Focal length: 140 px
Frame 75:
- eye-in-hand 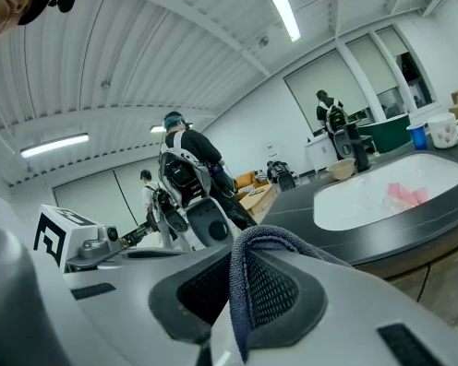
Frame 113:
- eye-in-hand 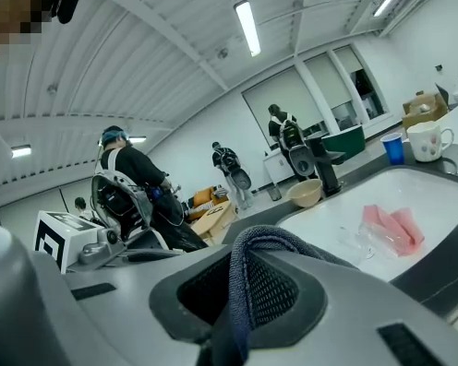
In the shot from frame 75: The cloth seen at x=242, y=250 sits 0.09 m from the camera.
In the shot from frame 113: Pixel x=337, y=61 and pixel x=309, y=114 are 1.71 m apart.
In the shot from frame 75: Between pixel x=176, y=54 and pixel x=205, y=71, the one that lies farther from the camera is pixel x=205, y=71.
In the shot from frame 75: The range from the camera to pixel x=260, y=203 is 1.96 m.
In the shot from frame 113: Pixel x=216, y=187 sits 4.03 m from the camera.
